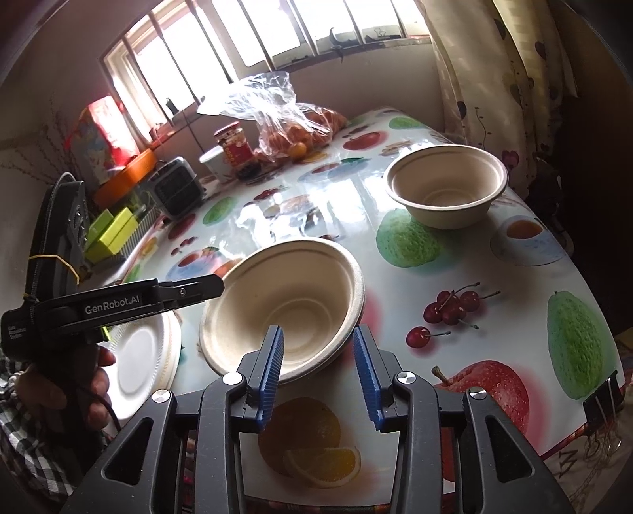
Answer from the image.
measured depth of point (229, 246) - 351 mm.
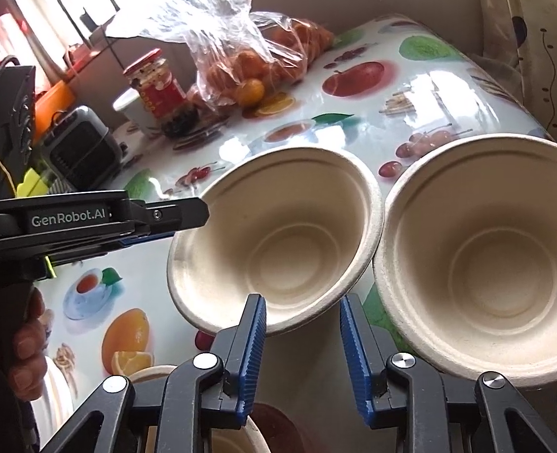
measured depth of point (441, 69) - 266 mm.
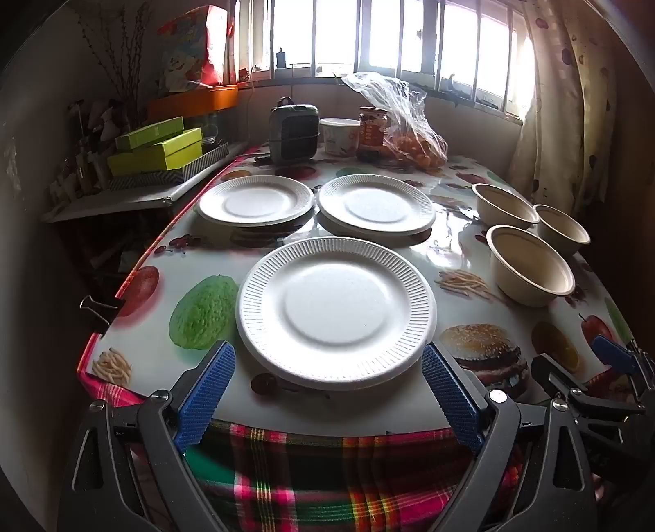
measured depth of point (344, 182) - 395 mm.
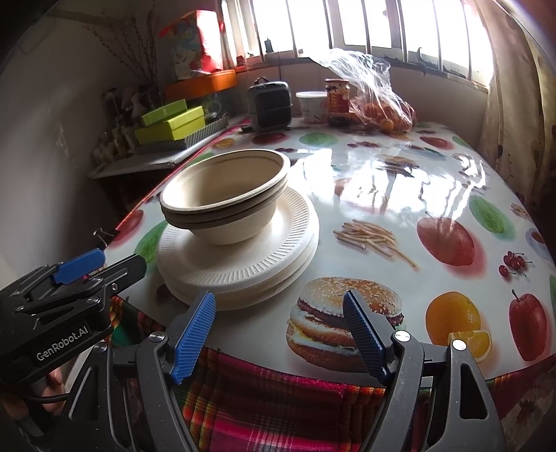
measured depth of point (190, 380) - 149 mm.
